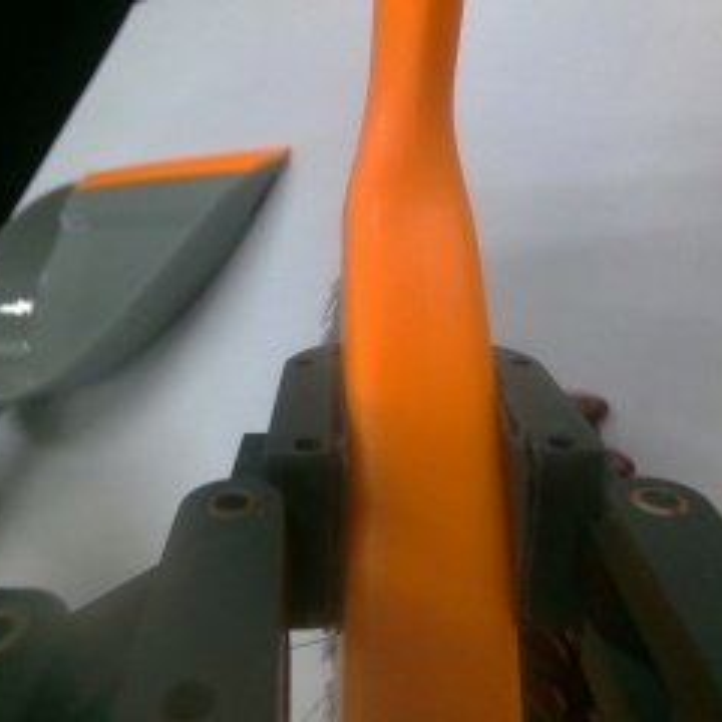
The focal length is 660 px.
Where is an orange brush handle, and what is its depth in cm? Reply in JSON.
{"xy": [428, 669], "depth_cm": 7.3}
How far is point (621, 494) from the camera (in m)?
0.07
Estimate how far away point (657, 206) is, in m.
0.17
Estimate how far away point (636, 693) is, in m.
0.06
